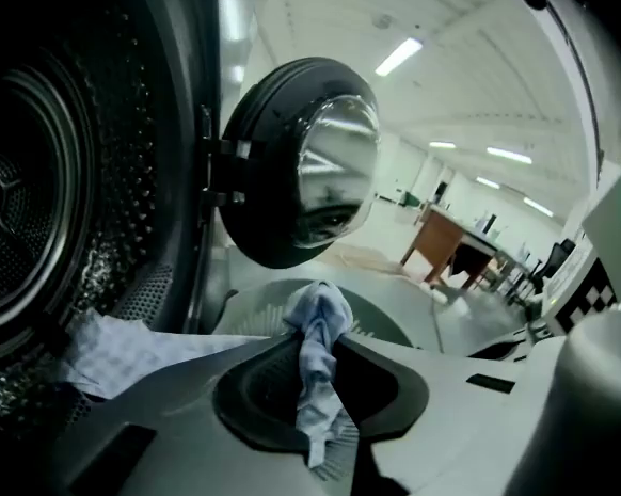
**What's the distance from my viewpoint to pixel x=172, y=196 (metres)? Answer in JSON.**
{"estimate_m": 0.153}

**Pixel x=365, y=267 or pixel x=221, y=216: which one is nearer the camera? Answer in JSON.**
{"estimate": "pixel x=221, y=216"}

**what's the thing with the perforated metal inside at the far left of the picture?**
a washer or dryer drum

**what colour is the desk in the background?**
the desk is brown.

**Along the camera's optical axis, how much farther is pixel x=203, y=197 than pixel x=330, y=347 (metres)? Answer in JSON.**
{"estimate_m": 0.100}

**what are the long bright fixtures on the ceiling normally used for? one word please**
lighting

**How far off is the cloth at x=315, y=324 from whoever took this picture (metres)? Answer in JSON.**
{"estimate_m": 0.091}

